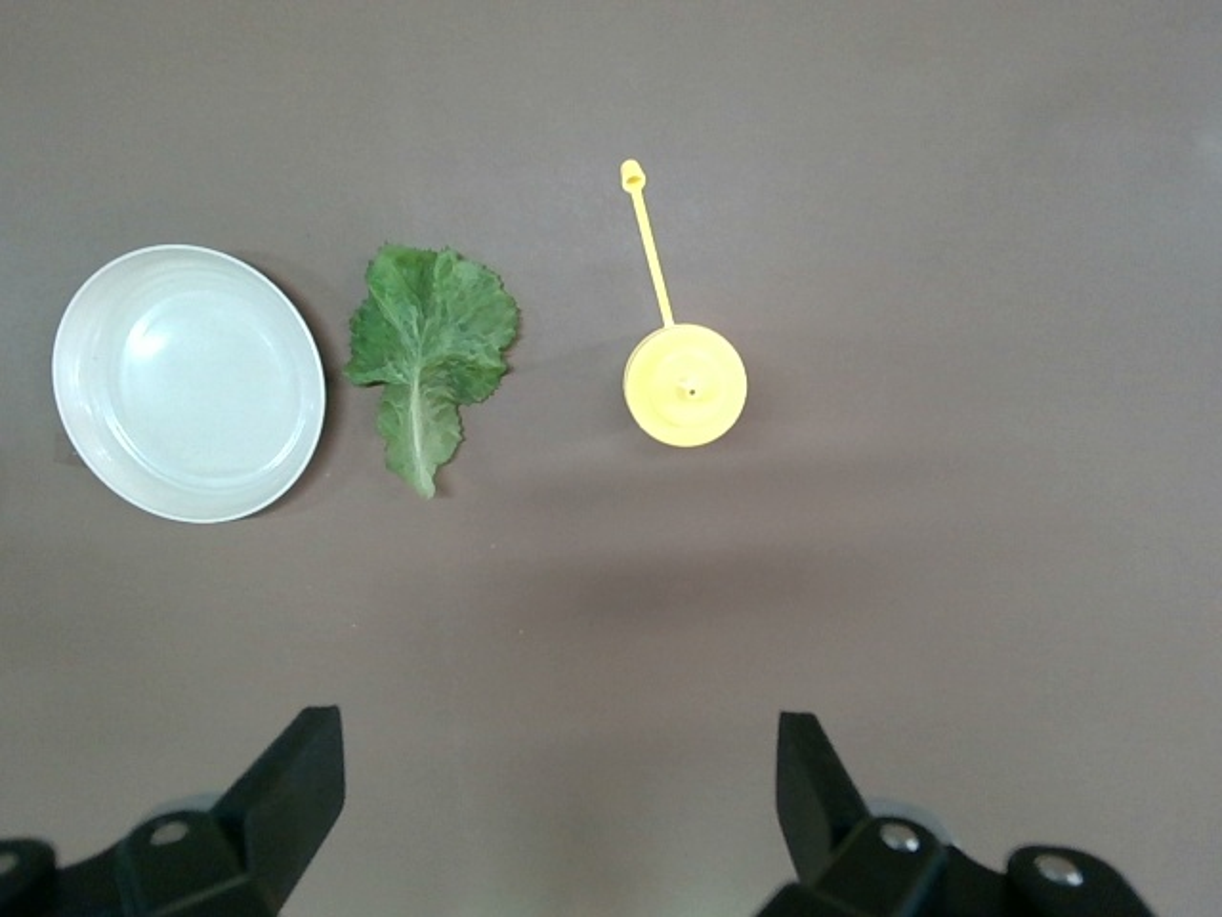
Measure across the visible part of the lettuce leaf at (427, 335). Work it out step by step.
Physical size: about 13.8 cm
Edge pixels: (377, 426), (470, 259)
Size in pixels = sqrt((470 - 377)^2 + (426 - 259)^2) = 191 px
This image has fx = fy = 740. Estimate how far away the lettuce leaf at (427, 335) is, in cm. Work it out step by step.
Depth = focal length * physical size / size in pixels = 740 * 13.8 / 191 = 53.5 cm
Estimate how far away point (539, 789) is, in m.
0.594
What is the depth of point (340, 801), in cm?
14.8
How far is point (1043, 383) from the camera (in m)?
0.527
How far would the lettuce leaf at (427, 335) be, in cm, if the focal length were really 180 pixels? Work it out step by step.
Depth = focal length * physical size / size in pixels = 180 * 13.8 / 191 = 13.0 cm
